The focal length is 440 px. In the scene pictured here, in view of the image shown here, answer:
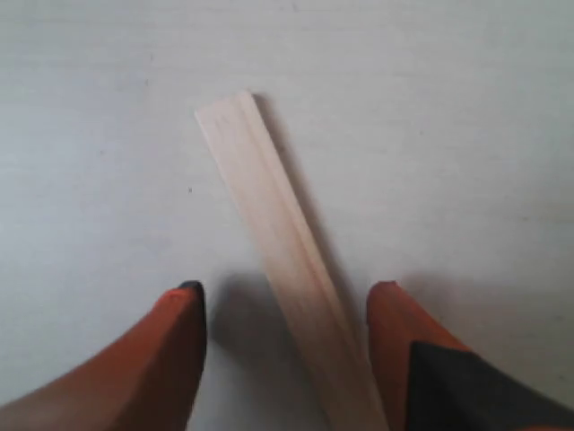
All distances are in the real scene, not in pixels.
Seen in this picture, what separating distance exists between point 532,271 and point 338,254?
0.061 m

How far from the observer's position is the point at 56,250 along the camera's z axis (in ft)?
0.423

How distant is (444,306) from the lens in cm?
13.6

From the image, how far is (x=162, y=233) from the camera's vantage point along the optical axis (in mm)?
131

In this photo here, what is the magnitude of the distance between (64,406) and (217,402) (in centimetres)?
7.6

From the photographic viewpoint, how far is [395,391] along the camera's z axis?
0.320 feet

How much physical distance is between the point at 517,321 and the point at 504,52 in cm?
8.3

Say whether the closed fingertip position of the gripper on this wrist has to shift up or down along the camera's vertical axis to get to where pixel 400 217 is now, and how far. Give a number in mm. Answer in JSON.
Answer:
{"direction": "up", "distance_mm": 25}

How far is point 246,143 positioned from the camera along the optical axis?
0.431 feet

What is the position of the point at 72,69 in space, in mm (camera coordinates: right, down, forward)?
(-62, -36, 130)

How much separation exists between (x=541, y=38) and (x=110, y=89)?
133mm

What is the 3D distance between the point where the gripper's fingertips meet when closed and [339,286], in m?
0.021

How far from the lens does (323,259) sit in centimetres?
13.3

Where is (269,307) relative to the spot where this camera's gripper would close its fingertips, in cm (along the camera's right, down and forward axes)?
(-0.7, 0.2, 1.3)

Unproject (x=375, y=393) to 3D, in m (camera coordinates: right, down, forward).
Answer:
(0.025, 0.057, 0.127)

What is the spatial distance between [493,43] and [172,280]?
12.2cm

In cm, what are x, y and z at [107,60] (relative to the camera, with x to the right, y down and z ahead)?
(-5.2, -3.9, 13.0)

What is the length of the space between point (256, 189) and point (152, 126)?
1.42 inches

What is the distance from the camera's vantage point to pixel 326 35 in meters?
0.135

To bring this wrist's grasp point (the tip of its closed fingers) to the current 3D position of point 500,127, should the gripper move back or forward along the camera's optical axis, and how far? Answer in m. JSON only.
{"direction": "forward", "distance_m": 0.019}

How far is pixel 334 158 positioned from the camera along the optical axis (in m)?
0.134

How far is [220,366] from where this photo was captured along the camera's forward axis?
0.132 metres
